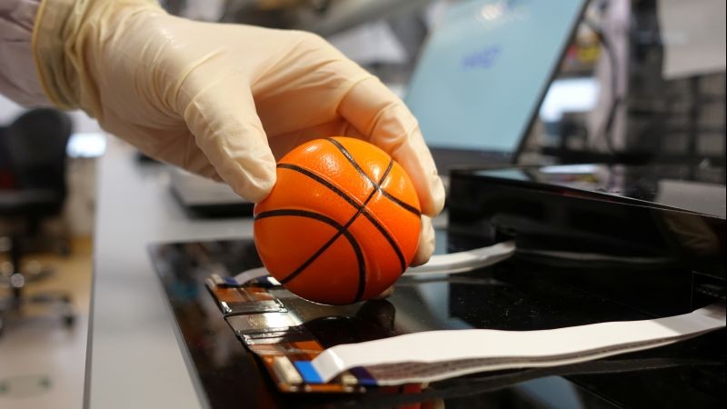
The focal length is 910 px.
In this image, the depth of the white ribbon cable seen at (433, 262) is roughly 15.5 in.
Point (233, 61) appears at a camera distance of 15.5 in.
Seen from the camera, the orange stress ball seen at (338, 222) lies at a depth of 12.7 in.
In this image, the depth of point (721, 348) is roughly 12.1 in.
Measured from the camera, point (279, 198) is 13.1 in away.
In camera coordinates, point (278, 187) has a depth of 13.3 in.
